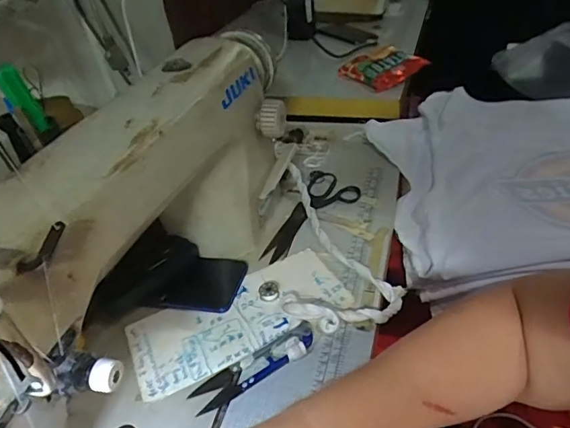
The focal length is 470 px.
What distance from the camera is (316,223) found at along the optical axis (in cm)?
58.3

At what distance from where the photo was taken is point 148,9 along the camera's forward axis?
996 mm

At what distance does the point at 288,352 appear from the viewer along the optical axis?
0.43 metres

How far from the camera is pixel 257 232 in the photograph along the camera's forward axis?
570mm

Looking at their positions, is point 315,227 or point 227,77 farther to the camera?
point 315,227

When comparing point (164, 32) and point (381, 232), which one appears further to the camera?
point (164, 32)

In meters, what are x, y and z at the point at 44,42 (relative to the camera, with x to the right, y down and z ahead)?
(-0.366, -0.262, 0.741)

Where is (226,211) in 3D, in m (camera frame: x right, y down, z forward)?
(-0.063, -0.003, 0.516)

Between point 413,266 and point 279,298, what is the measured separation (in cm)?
20.4

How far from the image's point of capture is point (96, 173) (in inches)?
12.63

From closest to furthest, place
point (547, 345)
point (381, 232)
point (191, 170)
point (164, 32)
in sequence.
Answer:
point (547, 345), point (191, 170), point (381, 232), point (164, 32)

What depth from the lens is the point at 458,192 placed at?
26.29 inches

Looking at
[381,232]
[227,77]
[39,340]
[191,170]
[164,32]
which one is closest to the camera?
[39,340]

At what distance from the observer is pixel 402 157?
70.9 centimetres

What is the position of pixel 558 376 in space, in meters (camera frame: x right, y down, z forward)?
(0.186, 0.111, 0.314)

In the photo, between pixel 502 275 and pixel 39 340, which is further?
pixel 502 275

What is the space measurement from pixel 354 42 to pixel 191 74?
858mm

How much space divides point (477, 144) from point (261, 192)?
39.5 centimetres

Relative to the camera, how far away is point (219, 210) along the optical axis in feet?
1.68

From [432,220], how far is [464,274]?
88 millimetres

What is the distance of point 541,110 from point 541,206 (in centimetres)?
24.8

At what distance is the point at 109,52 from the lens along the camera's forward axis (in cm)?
68.0

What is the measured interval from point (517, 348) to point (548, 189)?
16.25 inches
